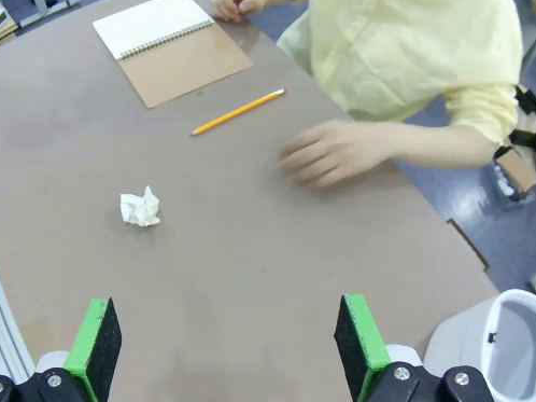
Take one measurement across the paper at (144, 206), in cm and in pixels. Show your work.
True size ~ 5.3 cm
Edges: (120, 213), (158, 203)
Apparent size = sqrt((158 - 120)**2 + (213 - 203)**2) = 39 px
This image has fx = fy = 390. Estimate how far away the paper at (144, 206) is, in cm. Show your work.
Depth = focal length * true size / apparent size = 390 * 5.3 / 39 = 53.0 cm
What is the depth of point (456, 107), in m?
0.552
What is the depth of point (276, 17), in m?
2.077
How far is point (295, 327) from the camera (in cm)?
46.1
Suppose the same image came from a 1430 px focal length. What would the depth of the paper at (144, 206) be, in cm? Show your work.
Depth = focal length * true size / apparent size = 1430 * 5.3 / 39 = 194.3 cm
